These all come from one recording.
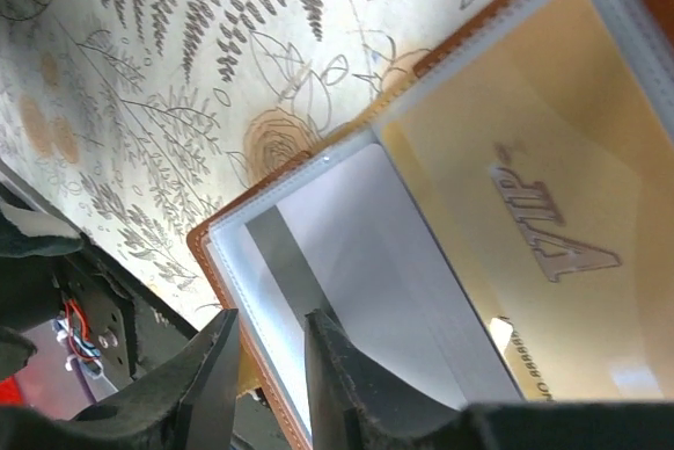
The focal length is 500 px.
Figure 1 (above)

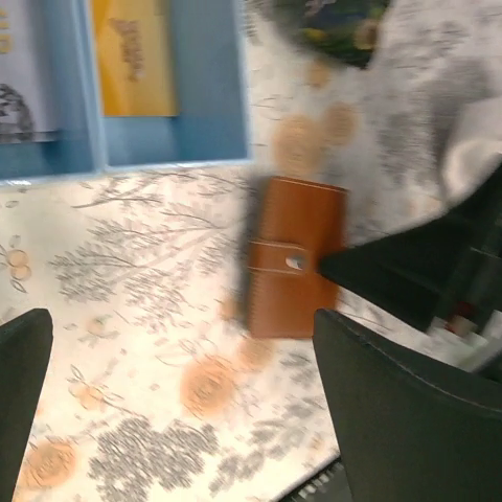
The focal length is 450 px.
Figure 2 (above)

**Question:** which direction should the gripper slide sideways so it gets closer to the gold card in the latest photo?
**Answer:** left

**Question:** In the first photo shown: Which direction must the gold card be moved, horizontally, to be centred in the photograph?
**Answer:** left

